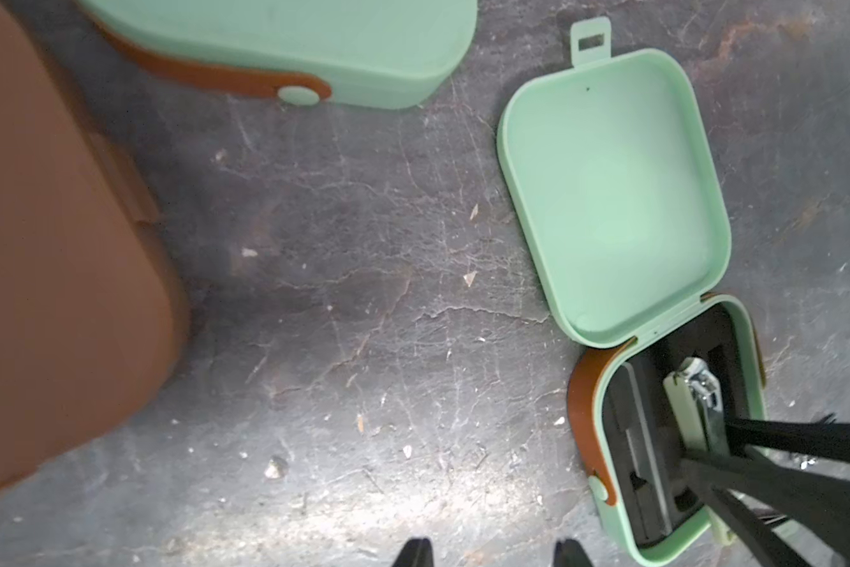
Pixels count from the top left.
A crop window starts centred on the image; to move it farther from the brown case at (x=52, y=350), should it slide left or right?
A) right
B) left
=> A
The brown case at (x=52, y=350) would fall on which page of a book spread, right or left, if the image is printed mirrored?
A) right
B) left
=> A
